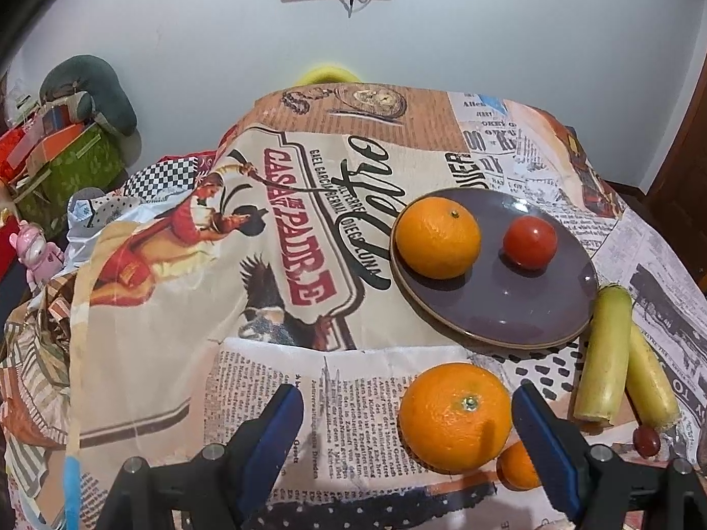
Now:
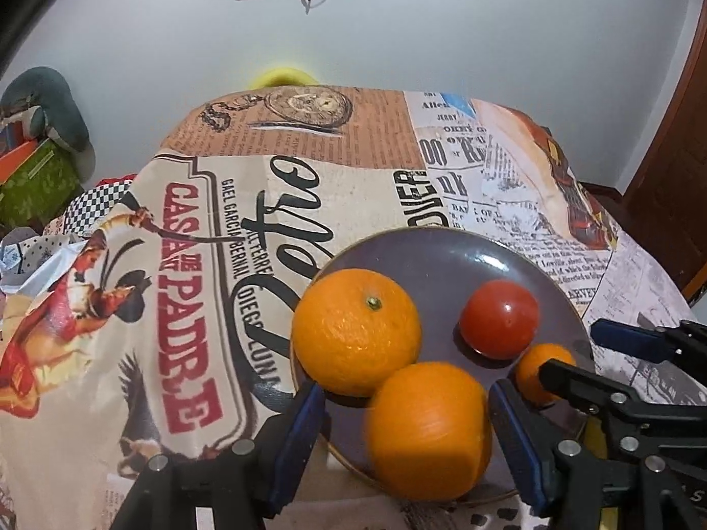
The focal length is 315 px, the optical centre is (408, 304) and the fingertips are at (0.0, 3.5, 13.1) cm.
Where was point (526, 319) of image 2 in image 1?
[550, 241]
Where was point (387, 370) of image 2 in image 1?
[463, 255]
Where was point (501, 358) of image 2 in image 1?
[533, 268]
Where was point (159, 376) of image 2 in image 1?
[283, 268]
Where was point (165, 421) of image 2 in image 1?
[289, 296]
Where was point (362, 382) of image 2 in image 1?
[448, 259]
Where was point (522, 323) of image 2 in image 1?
[546, 241]
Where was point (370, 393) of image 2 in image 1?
[449, 271]
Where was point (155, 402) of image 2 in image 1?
[281, 283]
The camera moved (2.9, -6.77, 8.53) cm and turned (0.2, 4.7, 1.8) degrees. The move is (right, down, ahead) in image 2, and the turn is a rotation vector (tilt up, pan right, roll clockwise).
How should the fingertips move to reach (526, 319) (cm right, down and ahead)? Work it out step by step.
Same point in image 1: (550, 241)
Lens distortion: too large to triangulate
Depth by eye ≈ 17.3 cm
Right of the camera ≈ 6.8 cm
Down from the camera ≈ 0.9 cm
From the fingertips = (right, down, depth) − fingertips = (6.8, 0.9, 17.3) − (0.0, 3.5, 13.1) = (6.8, -2.6, 4.2) cm
Between the fingers? no
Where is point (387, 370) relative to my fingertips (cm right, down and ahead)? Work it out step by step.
Same point in image 1: (463, 255)
Lens distortion: small
Corrected for the turn = (463, 255) rotated by (-0.2, -4.7, -1.8) degrees = (435, 255)
Parallax in y = 255 − 370 = -115 px
Pixels from centre = 255 − 304 = -49 px
Depth = (focal length × move down − pixels from centre × move ahead) ÷ parallax = (315 × (-6.77) − (-49) × 8.53) ÷ (-115) = (-2132.55 − (-417.97)) ÷ (-115) = -1714.58 ÷ (-115) = 14.9 cm
Right of the camera = (x − centre x) × depth ÷ focal length = (387 − 408) × 14.9 ÷ 315 = -1.0 cm
Down from the camera = (y − centre y) × depth ÷ focal length = (370 − 304) × 14.9 ÷ 315 = 3.1 cm
From the fingertips = (right, down, depth) − fingertips = (-1.0, 3.1, 14.9) − (0.0, 3.5, 13.1) = (-1.0, -0.4, 1.8) cm
Between the fingers? no
